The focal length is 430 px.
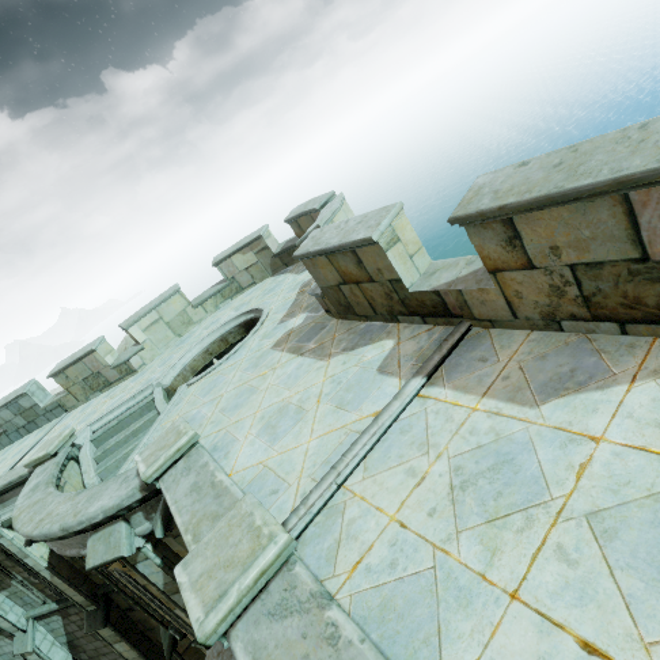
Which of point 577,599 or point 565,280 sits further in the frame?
point 565,280

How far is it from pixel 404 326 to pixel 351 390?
1275 millimetres

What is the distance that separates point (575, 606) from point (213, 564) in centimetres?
276

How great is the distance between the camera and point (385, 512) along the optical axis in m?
3.69

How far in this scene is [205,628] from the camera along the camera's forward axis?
3343 mm

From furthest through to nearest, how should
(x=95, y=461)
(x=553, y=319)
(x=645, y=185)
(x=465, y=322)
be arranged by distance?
1. (x=95, y=461)
2. (x=465, y=322)
3. (x=553, y=319)
4. (x=645, y=185)

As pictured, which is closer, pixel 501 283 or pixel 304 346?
pixel 501 283

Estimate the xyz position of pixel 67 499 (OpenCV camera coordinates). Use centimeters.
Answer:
(-465, 298, 815)

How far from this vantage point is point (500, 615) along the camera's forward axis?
2.56 m

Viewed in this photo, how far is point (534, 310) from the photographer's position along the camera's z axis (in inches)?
165

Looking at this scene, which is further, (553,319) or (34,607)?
(34,607)

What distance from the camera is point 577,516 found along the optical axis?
272 cm

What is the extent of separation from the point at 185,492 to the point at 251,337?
4966mm

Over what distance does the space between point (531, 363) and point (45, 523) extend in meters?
8.20

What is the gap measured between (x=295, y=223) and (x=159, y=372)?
591cm

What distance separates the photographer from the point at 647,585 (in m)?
2.25

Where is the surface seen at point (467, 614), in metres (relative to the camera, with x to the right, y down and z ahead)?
(0.83, 1.70, 2.68)

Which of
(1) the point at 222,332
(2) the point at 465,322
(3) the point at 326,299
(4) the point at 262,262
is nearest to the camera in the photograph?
(2) the point at 465,322

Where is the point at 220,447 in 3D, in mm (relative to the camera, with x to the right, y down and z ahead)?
(-1573, 1688, 6515)

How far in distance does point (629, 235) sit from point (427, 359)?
8.04ft

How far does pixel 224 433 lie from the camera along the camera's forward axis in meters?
6.81

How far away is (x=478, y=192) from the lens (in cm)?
402

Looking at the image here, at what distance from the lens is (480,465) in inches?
137
